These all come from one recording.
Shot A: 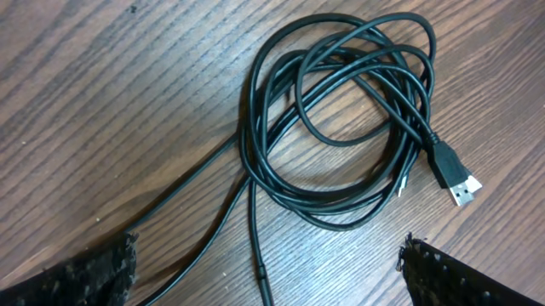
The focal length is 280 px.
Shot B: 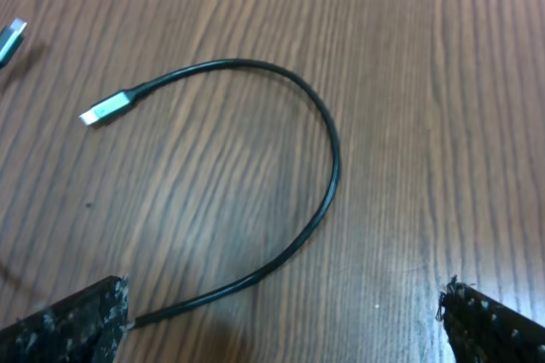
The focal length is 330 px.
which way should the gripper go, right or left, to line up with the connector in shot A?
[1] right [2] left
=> 1
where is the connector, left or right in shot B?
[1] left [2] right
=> 1
